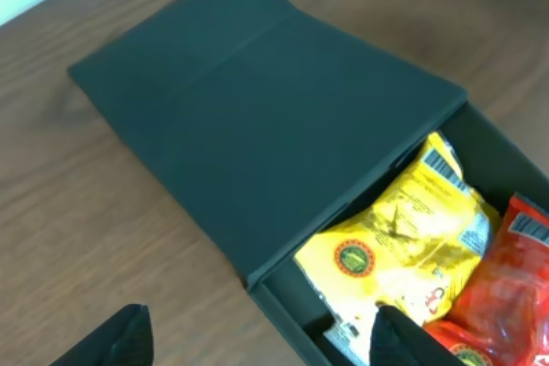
Which direction should the lid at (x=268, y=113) be nudged, right or left, to bring it sideways toward the packet at (x=396, y=257) in the picture? right
If this photo were printed on clear film and viewed from the back, would the lid be on the left or right of the packet at (x=396, y=257)? right
Scanning the photo from top to bottom, which of the packet at (x=396, y=257) or the lid would you reach first? the lid
